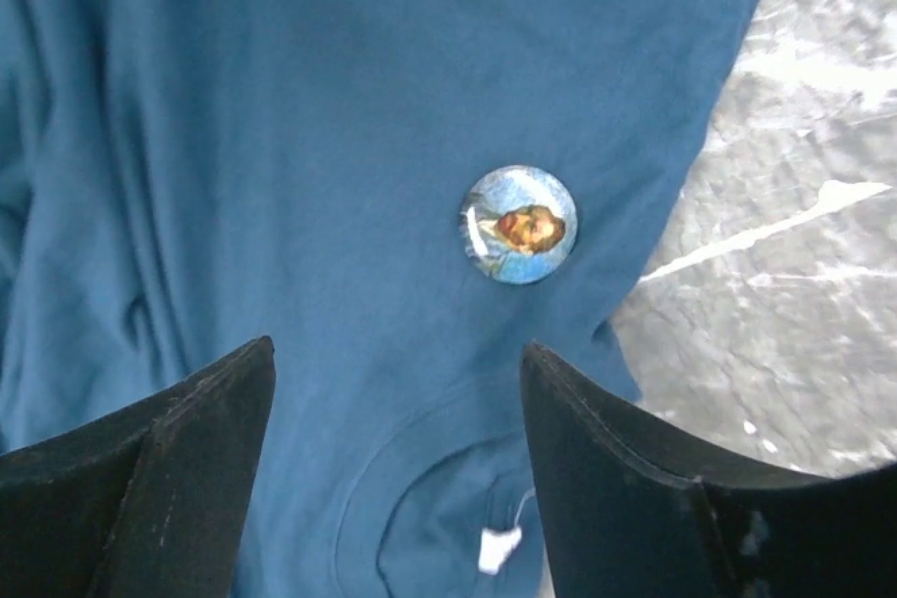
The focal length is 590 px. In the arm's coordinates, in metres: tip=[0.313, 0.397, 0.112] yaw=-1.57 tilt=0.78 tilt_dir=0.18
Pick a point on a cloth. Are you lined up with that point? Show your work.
Cloth: at (164, 148)
Where the gripper would land if lowered vertically: (439, 304)
Error right in the picture ≈ -0.104 m
Error up in the picture ≈ 0.060 m
Picture right, in the arm's axes = (cos(yaw), sin(yaw)) = (cos(-1.57), sin(-1.57)) = (0.001, -1.000)
Picture up, in the arm's axes = (-sin(yaw), cos(yaw)) = (1.000, 0.001)
Move = error right × picture right + error up × picture up = -0.104 × (0.001, -1.000) + 0.060 × (1.000, 0.001) = (0.060, 0.104) m
Target = tip + move = (0.313, 0.397) + (0.060, 0.104) = (0.373, 0.501) m
Length of the move = √(0.060² + 0.104²) = 0.120 m
Lined up (within 0.02 m)? 0.120 ≥ 0.02, so no
